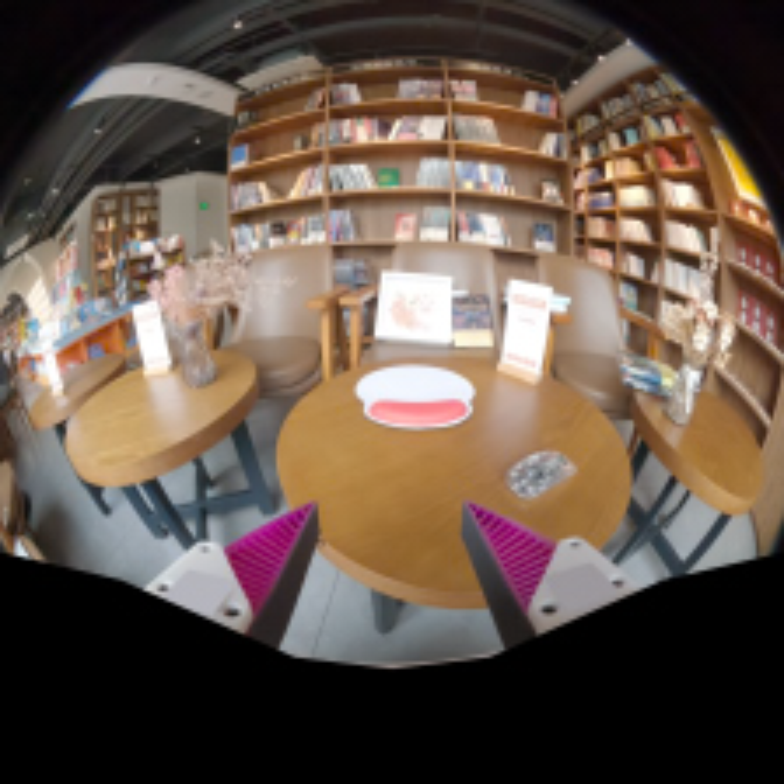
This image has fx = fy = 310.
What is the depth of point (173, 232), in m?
4.32
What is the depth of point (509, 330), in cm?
67.0
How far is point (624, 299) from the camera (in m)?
2.44
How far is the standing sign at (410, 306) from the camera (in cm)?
125.8
